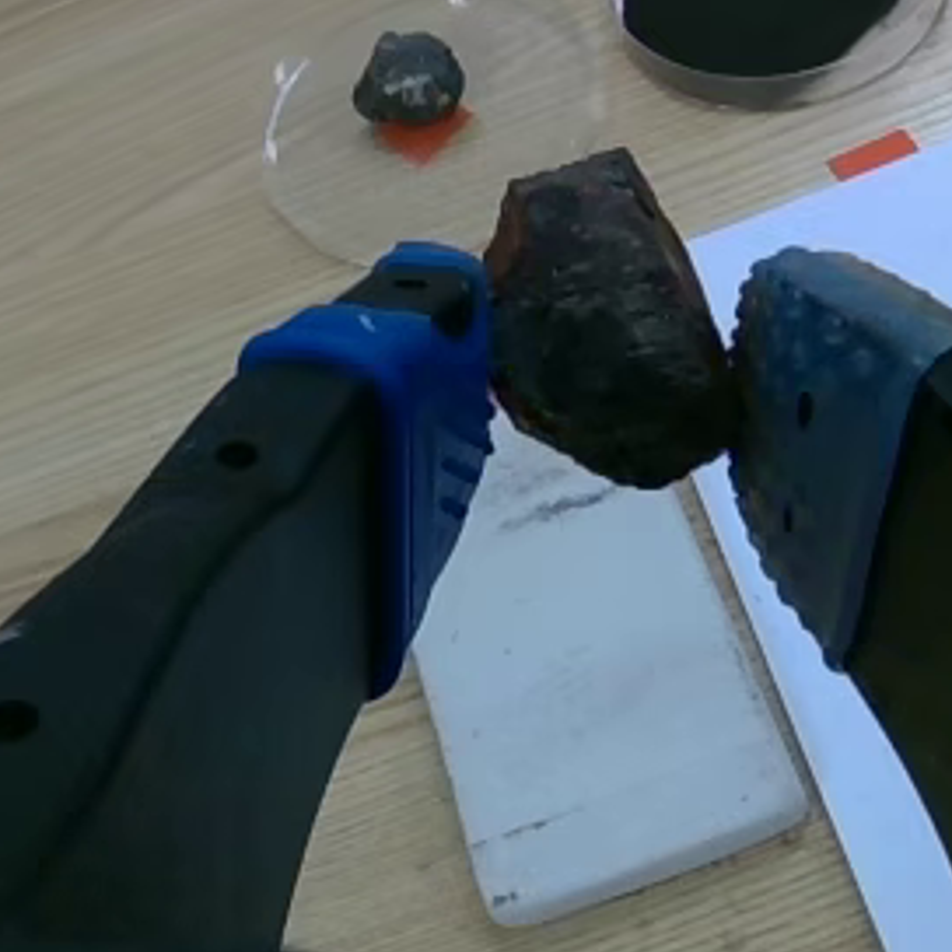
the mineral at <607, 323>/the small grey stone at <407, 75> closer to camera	mineral
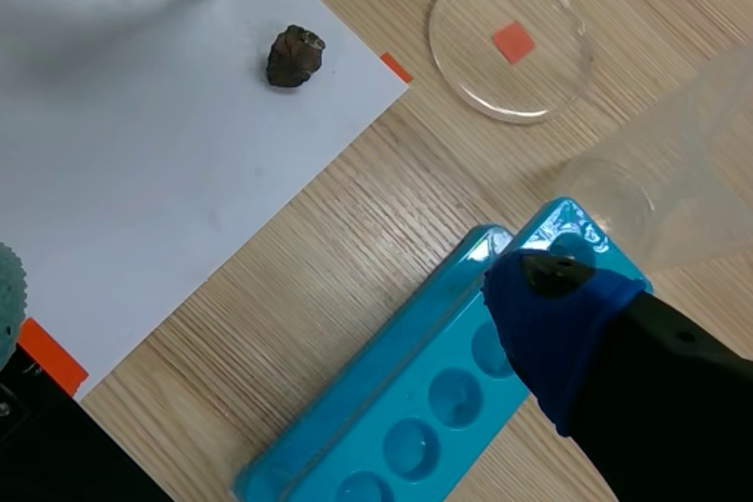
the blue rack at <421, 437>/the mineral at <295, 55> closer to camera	blue rack
